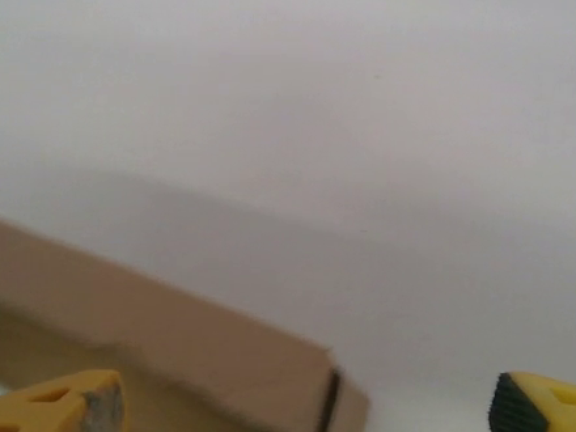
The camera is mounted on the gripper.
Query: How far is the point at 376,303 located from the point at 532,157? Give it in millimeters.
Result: 116 millimeters.
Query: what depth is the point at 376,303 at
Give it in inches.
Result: 10.0 inches.
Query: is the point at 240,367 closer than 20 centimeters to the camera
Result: Yes.
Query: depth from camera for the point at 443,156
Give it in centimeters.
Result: 28.1 centimeters.
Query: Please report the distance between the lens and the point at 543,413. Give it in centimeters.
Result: 7.4 centimeters.
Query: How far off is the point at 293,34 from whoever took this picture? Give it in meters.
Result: 0.344 meters.
